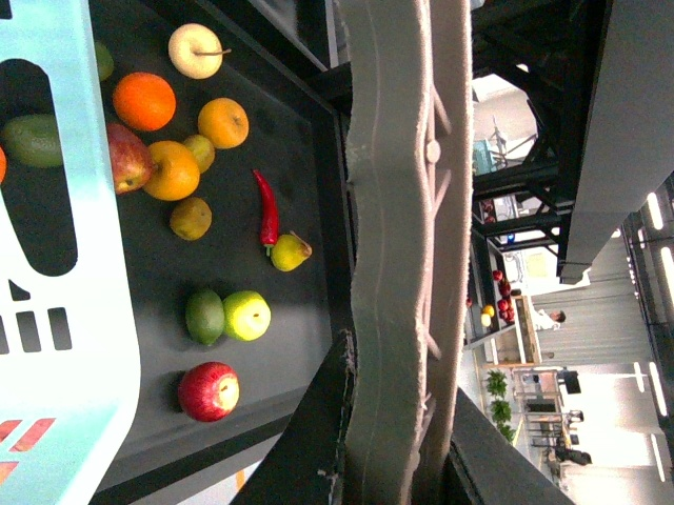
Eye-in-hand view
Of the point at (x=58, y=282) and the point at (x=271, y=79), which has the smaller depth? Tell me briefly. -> The point at (x=58, y=282), by the look of it.
